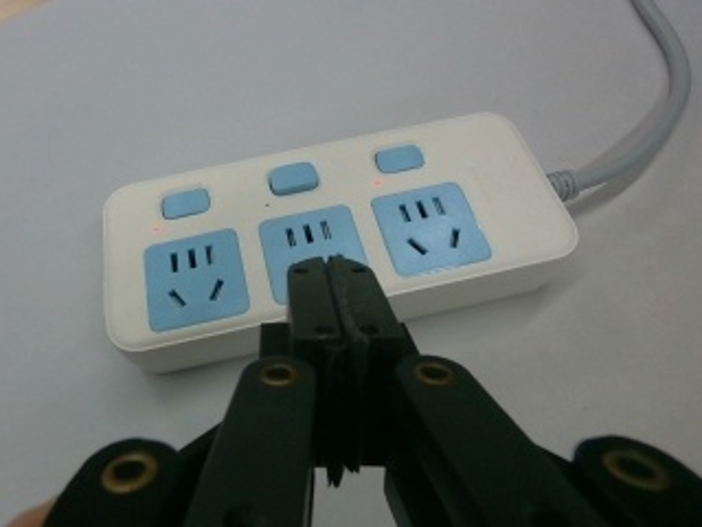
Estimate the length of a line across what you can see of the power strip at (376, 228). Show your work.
True span ~ 16.9 cm
Endpoints: (106, 287), (554, 191)
Apparent span = sqrt((554 - 106)**2 + (287 - 191)**2) = 458 px
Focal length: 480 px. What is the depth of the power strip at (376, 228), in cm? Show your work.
Distance from the camera = focal length * true span / apparent span = 480 * 16.9 / 458 = 17.7 cm
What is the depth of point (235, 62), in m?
0.264
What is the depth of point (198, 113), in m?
0.247
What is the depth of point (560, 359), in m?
0.176
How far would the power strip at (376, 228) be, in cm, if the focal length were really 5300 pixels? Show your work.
Distance from the camera = focal length * true span / apparent span = 5300 * 16.9 / 458 = 195.6 cm
